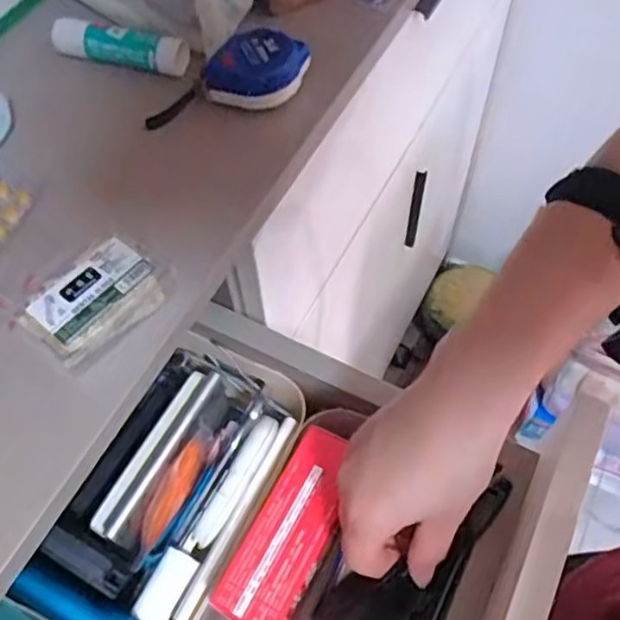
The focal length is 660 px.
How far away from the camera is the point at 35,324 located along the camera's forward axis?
1.133 ft

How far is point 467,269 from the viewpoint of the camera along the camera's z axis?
135.8cm

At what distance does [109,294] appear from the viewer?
0.352 meters

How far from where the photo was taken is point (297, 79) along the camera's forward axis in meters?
0.442

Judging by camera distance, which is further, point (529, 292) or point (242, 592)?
point (242, 592)

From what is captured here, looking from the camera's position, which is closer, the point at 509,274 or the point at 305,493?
the point at 509,274

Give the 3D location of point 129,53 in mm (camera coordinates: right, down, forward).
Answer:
(-124, -176, 453)

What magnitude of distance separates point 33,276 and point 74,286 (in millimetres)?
49

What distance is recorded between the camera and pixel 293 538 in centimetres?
39.3

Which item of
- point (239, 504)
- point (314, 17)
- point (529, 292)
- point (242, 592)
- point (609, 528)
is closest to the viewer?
point (529, 292)

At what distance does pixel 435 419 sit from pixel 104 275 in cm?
19.1

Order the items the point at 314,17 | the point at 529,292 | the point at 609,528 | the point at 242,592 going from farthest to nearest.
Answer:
the point at 609,528 > the point at 314,17 > the point at 242,592 > the point at 529,292

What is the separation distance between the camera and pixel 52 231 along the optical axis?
40.8cm

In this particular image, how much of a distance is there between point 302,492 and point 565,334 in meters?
0.184

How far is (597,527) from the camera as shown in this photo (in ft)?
4.112

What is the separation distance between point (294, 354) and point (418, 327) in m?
1.030

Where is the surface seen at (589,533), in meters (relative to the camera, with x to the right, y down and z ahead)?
(0.527, 0.421, 1.248)

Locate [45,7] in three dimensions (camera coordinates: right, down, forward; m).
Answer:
(-0.211, -0.241, 0.527)

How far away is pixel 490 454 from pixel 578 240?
11.1cm

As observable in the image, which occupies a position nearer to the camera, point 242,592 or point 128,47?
point 242,592

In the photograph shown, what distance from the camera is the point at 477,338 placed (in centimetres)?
33.3

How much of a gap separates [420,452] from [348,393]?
0.124 m

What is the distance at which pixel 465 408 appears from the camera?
0.326 metres
